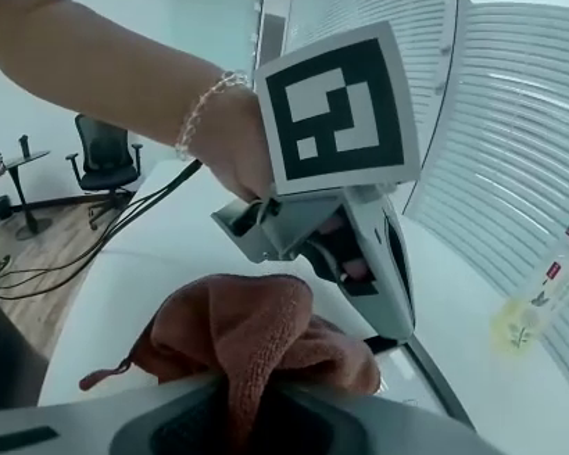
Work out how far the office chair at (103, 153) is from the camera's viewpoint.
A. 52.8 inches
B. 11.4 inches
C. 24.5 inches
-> A
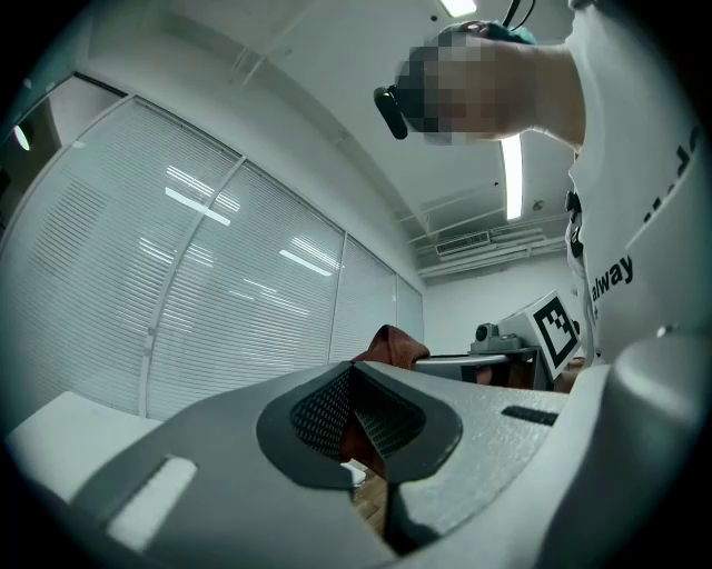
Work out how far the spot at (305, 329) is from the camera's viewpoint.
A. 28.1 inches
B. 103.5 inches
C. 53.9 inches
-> A
